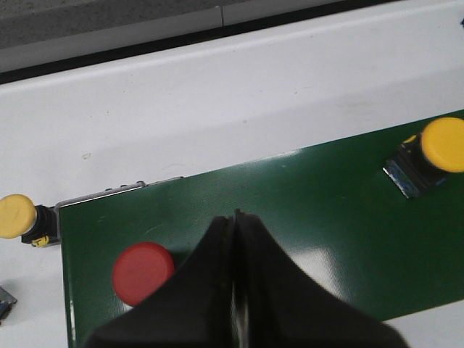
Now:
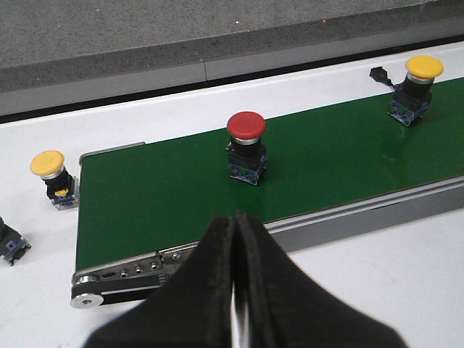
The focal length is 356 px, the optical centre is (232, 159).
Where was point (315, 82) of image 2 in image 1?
[381, 32]
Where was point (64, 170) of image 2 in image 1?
[38, 215]
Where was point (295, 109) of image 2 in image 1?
[349, 83]
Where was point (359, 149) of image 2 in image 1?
[455, 211]
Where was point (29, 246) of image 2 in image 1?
[15, 301]
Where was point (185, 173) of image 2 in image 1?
hidden
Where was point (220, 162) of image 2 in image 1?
hidden
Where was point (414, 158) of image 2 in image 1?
out of view
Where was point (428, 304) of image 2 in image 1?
out of view
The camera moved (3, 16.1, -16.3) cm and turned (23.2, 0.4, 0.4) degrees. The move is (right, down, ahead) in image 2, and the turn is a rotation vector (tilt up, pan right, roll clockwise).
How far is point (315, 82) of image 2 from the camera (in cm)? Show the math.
In image 1: (381, 32)
Lens distortion: small
Without the rotation = (381, 32) rotated by (-23.2, -0.4, -0.4) degrees = (369, 180)
Disparity in y = 180 - 82 = 98 px
Pixels from centre = 180 - 159 = 21 px
Depth = (focal length * move down - pixels from centre * move ahead) / disparity = (356 * 16.1 - 21 * (-16.3)) / 98 = (5731.6 - (-342.3)) / 98 = 6073.9 / 98 = 62.0 cm
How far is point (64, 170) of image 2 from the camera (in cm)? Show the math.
In image 1: (38, 215)
Lens distortion: small
Without the rotation = (38, 215) rotated by (-23.2, -0.4, -0.4) degrees = (3, 385)
Disparity in y = 385 - 170 = 215 px
Pixels from centre = 385 - 159 = 226 px
Depth = (focal length * move down - pixels from centre * move ahead) / disparity = (356 * 16.1 - 226 * (-16.3)) / 215 = (5731.6 - (-3683.8)) / 215 = 9415.4 / 215 = 43.8 cm
